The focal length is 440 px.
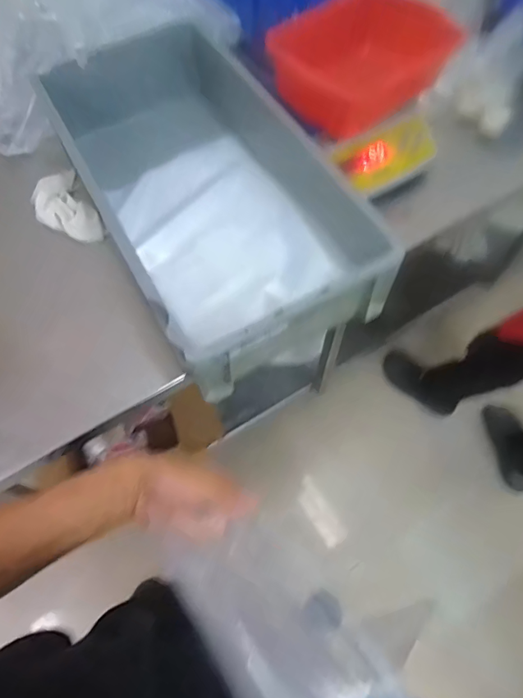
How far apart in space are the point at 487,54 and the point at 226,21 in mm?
595

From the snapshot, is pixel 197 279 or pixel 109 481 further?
pixel 197 279

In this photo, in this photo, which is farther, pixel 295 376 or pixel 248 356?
pixel 295 376

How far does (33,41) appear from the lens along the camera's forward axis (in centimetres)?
102.2

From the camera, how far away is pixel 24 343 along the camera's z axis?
2.795 feet

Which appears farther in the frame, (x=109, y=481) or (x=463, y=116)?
(x=463, y=116)

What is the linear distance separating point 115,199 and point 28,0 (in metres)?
0.623

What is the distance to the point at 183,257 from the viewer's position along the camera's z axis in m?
0.775

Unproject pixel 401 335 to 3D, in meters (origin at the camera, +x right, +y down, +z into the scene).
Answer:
(0.476, -0.047, 1.514)

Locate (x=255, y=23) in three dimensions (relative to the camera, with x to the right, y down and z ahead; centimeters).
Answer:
(-1.4, -76.6, 104.8)

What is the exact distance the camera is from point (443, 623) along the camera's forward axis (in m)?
1.424

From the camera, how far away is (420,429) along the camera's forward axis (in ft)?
5.383

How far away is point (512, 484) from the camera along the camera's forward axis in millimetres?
1408

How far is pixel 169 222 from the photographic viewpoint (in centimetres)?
80.2

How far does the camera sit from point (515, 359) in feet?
3.463

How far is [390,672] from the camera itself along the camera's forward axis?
1.015 feet

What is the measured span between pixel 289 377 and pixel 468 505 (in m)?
0.766

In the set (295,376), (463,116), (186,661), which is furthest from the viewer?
(295,376)

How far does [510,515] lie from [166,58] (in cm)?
159.3

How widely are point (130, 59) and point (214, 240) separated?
1.530 feet

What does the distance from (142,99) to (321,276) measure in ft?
1.971

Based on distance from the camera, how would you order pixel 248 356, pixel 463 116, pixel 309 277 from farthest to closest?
pixel 463 116
pixel 309 277
pixel 248 356

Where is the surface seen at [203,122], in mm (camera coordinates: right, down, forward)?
(-133, -521, 1026)
